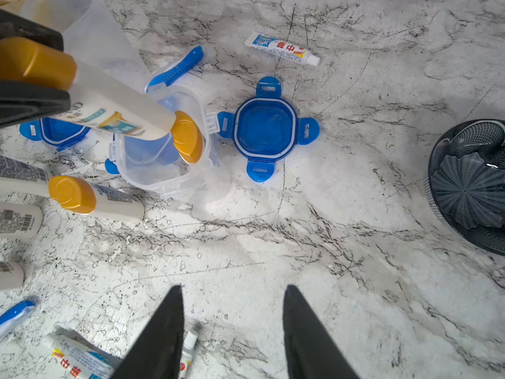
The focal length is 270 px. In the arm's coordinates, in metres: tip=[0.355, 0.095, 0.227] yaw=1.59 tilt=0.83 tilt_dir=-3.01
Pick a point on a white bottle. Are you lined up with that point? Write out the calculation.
White bottle: pixel (118, 106)
Going straight down, the gripper lands at: (259, 272)
Gap right in the picture ≈ -0.066 m
Gap up in the picture ≈ 0.085 m
Picture right, in the arm's axes = (cos(yaw), sin(yaw)) = (cos(1.59), sin(1.59)) = (-0.019, 1.000)
Picture up, in the arm's axes = (-sin(yaw), cos(yaw)) = (-1.000, -0.019)
Move = gap right × picture right + gap up × picture up = -0.066 × (-0.019, 1.000) + 0.085 × (-1.000, -0.019) = (-0.084, -0.068) m
Target = tip + move = (0.355, 0.095) + (-0.084, -0.068) = (0.271, 0.027) m
Distance to move = √((-0.084)² + (-0.068)²) = 0.108 m
Lined up (within 0.02 m)? 0.108 ≥ 0.02, so no
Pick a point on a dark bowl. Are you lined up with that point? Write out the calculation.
Dark bowl: pixel (504, 189)
Going straight down, the gripper lands at: (259, 272)
Gap right in the picture ≈ 0.253 m
Gap up in the picture ≈ 0.076 m
Picture right, in the arm's axes = (cos(yaw), sin(yaw)) = (cos(1.59), sin(1.59)) = (-0.019, 1.000)
Picture up, in the arm's axes = (-sin(yaw), cos(yaw)) = (-1.000, -0.019)
Move = gap right × picture right + gap up × picture up = 0.253 × (-0.019, 1.000) + 0.076 × (-1.000, -0.019) = (-0.081, 0.252) m
Target = tip + move = (0.355, 0.095) + (-0.081, 0.252) = (0.274, 0.347) m
Distance to move = √((-0.081)² + 0.252²) = 0.265 m
Lined up (within 0.02 m)? 0.265 ≥ 0.02, so no
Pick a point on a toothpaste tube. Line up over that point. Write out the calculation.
Toothpaste tube: pixel (282, 48)
Going straight down, the gripper lands at: (259, 272)
Gap right in the picture ≈ 0.040 m
Gap up in the picture ≈ 0.268 m
Picture right, in the arm's axes = (cos(yaw), sin(yaw)) = (cos(1.59), sin(1.59)) = (-0.019, 1.000)
Picture up, in the arm's axes = (-sin(yaw), cos(yaw)) = (-1.000, -0.019)
Move = gap right × picture right + gap up × picture up = 0.040 × (-0.019, 1.000) + 0.268 × (-1.000, -0.019) = (-0.269, 0.035) m
Target = tip + move = (0.355, 0.095) + (-0.269, 0.035) = (0.086, 0.130) m
Distance to move = √((-0.269)² + 0.035²) = 0.271 m
Lined up before moving (within 0.02 m)? 0.271 ≥ 0.02, so no
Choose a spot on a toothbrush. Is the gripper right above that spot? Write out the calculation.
Toothbrush: pixel (181, 64)
Going straight down, the gripper lands at: (259, 272)
Gap right in the picture ≈ -0.105 m
Gap up in the picture ≈ 0.258 m
Picture right, in the arm's axes = (cos(yaw), sin(yaw)) = (cos(1.59), sin(1.59)) = (-0.019, 1.000)
Picture up, in the arm's axes = (-sin(yaw), cos(yaw)) = (-1.000, -0.019)
Move = gap right × picture right + gap up × picture up = -0.105 × (-0.019, 1.000) + 0.258 × (-1.000, -0.019) = (-0.256, -0.110) m
Target = tip + move = (0.355, 0.095) + (-0.256, -0.110) = (0.099, -0.015) m
Distance to move = √((-0.256)² + (-0.110)²) = 0.279 m
Lined up (within 0.02 m)? 0.279 ≥ 0.02, so no
